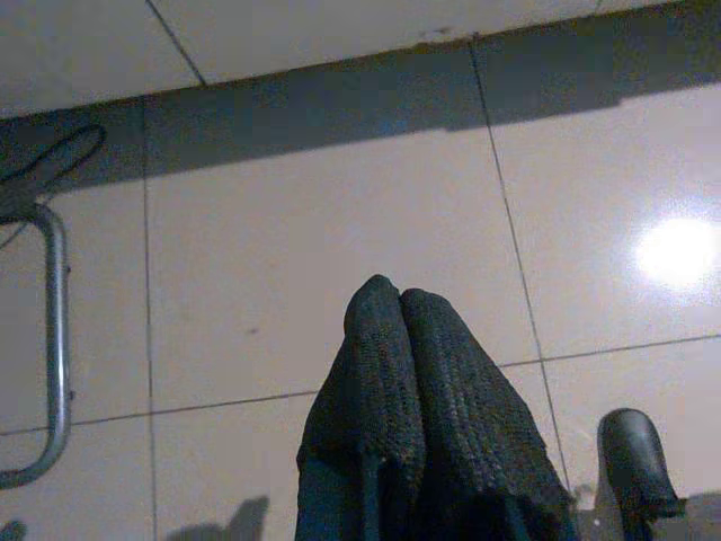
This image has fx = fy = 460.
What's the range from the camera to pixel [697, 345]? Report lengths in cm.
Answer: 61.6 centimeters.
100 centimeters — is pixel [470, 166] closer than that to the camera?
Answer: Yep.
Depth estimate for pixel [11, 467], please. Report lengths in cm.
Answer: 65.6 centimeters.
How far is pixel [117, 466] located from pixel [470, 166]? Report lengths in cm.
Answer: 67.4 centimeters.
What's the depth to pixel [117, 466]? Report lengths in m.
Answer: 0.649 meters.
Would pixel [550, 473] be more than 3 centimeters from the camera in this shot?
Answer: Yep.
